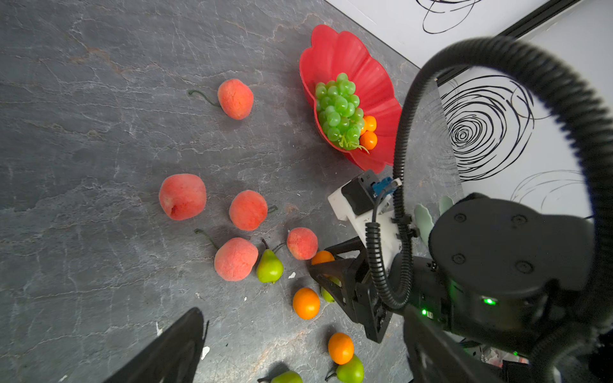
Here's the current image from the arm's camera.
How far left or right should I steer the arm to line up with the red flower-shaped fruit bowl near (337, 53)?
Right by 2.6 inches.
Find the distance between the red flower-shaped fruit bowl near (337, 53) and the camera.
15.6 inches.
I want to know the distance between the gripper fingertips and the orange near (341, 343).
8.8 inches.
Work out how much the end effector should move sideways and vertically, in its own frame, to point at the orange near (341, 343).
Right by 1.9 inches / down by 7.6 inches.
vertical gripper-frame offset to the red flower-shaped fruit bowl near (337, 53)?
Up by 5.0 inches.
